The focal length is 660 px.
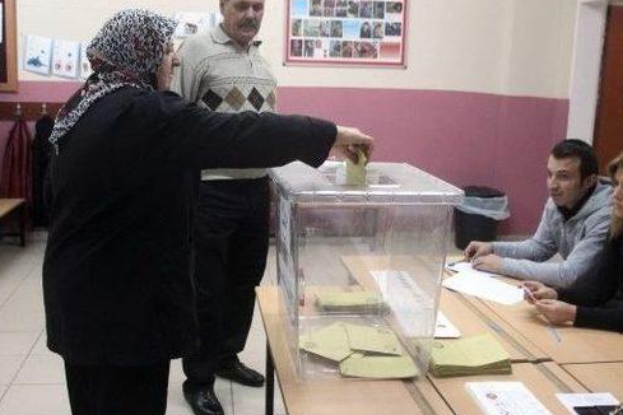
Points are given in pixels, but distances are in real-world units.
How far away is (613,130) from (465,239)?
152 cm

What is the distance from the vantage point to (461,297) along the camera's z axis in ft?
7.24

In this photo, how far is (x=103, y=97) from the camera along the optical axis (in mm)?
1417

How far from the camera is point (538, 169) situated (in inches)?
216

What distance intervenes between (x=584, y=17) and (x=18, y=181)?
14.7 feet

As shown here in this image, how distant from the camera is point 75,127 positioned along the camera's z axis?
1.42m

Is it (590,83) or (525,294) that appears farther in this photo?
(590,83)

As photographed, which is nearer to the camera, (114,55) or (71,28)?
(114,55)

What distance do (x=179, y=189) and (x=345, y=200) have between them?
38 cm

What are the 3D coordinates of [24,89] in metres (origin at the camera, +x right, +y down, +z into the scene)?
(-2.17, -0.89, 4.94)

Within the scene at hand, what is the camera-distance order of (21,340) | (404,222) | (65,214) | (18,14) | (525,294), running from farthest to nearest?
(18,14) > (21,340) > (525,294) > (404,222) > (65,214)

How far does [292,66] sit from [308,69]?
13 centimetres

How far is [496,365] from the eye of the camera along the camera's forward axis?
1.64 meters

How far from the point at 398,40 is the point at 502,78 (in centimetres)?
93

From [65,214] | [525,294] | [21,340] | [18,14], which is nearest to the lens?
[65,214]

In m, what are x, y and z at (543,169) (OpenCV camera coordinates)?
(1.91, -0.31, 5.52)

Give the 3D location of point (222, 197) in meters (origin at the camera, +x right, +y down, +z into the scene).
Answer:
(-0.34, -0.04, 2.54)

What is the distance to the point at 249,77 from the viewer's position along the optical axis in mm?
2577

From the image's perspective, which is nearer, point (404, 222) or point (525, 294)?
point (404, 222)

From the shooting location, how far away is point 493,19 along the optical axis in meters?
5.32

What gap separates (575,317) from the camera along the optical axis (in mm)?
1983

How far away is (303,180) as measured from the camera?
65.5 inches

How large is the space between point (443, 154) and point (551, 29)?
49.7 inches
